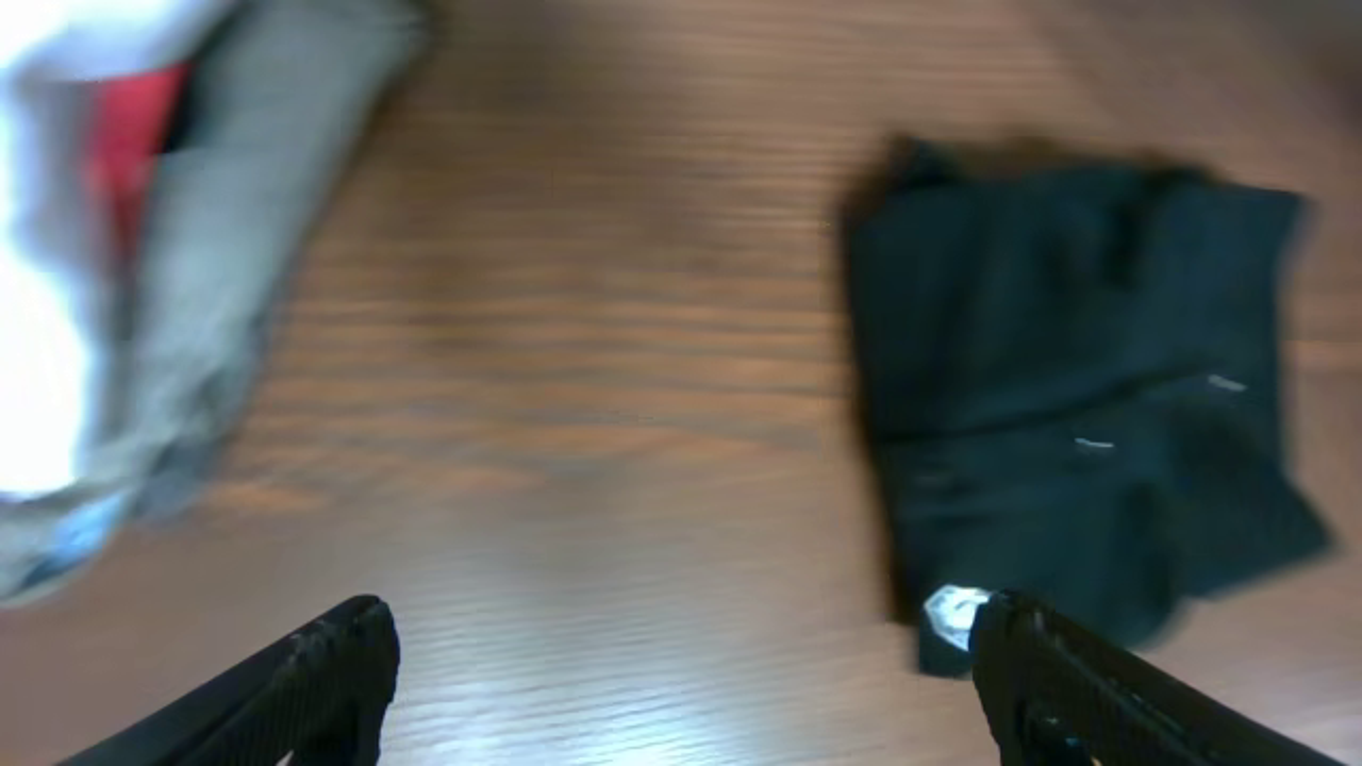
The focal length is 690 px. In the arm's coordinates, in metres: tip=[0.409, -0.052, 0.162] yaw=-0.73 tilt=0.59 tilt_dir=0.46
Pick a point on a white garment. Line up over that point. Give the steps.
White garment: pixel (77, 41)
Where the gripper would land: (574, 508)
Error right in the image ~ -0.114 m
Error up in the image ~ 0.108 m
Image right, in the arm's axes = (cos(yaw), sin(yaw)) = (cos(-0.73), sin(-0.73)) = (0.745, -0.667)
Image up, in the arm's axes = (-sin(yaw), cos(yaw)) = (0.667, 0.745)
Move = error right * image right + error up * image up = -0.114 * (0.745, -0.667) + 0.108 * (0.667, 0.745) = (-0.013, 0.156) m
Target = tip + move = (0.409, -0.052) + (-0.013, 0.156) = (0.396, 0.104) m
Distance to move = sqrt((-0.013)**2 + 0.156**2) = 0.157 m
Lined up before moving (within 0.02 m)? 0.157 >= 0.02, so no
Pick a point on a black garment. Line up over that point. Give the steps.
Black garment: pixel (1060, 290)
Where the gripper would land: (574, 508)
Error right in the image ~ 0.182 m
Error up in the image ~ 0.086 m
Image right, in the arm's axes = (cos(yaw), sin(yaw)) = (cos(-0.73), sin(-0.73)) = (0.745, -0.667)
Image up, in the arm's axes = (-sin(yaw), cos(yaw)) = (0.667, 0.745)
Move = error right * image right + error up * image up = 0.182 * (0.745, -0.667) + 0.086 * (0.667, 0.745) = (0.193, -0.057) m
Target = tip + move = (0.409, -0.052) + (0.193, -0.057) = (0.602, -0.109) m
Distance to move = sqrt(0.193**2 + (-0.057)**2) = 0.201 m
Lined up before moving (within 0.02 m)? 0.201 >= 0.02, so no
